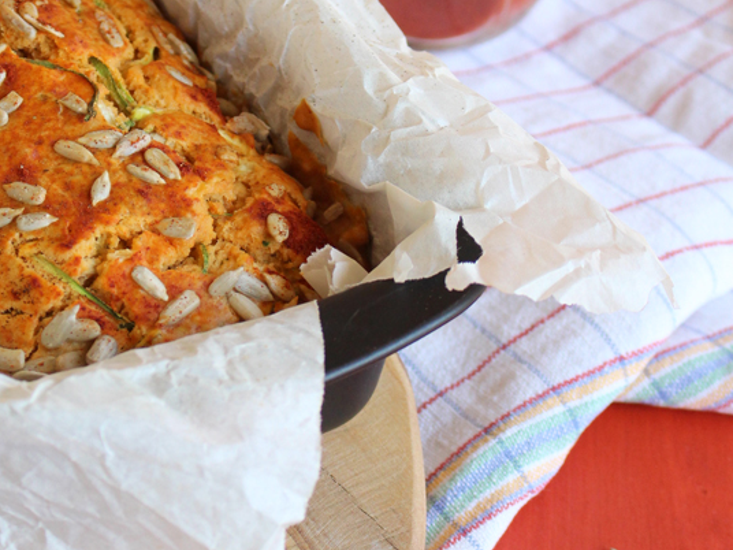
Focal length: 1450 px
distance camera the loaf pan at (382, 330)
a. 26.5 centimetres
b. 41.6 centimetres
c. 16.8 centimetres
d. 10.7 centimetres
b.
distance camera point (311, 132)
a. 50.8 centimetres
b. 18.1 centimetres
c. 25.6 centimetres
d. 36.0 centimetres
a.
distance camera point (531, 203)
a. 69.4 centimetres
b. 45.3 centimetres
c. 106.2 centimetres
b.
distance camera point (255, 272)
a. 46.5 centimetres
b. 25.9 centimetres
a.
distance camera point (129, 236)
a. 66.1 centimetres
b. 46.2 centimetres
b.
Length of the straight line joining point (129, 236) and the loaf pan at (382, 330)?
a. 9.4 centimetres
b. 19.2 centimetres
a.
